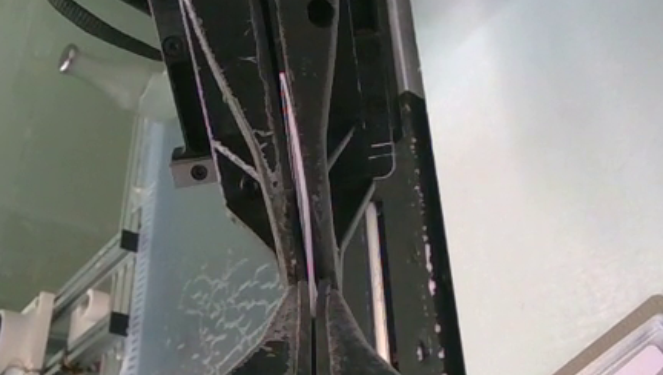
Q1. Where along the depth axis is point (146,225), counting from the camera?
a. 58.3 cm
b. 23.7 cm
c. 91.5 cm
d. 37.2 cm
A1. c

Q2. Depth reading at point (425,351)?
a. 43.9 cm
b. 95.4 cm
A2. a

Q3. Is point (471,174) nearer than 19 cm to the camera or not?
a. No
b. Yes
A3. a

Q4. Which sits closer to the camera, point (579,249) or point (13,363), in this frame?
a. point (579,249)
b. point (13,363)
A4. a

